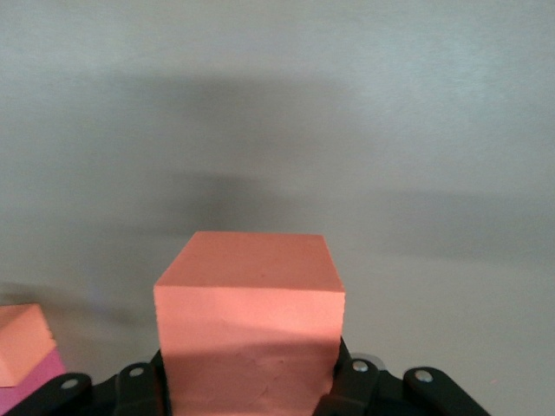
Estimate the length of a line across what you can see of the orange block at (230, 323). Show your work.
True size ≈ 6.0 cm
Edges: (158, 323), (342, 323)
Apparent size = 342 - 158 = 184 px
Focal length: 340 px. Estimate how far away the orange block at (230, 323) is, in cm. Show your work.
Distance from the camera = focal length * true size / apparent size = 340 * 6.0 / 184 = 11.1 cm
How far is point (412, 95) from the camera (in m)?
0.269
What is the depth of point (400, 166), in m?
0.289
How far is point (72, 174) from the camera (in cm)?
32.3
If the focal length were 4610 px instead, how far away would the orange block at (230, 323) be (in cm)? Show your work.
Distance from the camera = focal length * true size / apparent size = 4610 * 6.0 / 184 = 150.3 cm
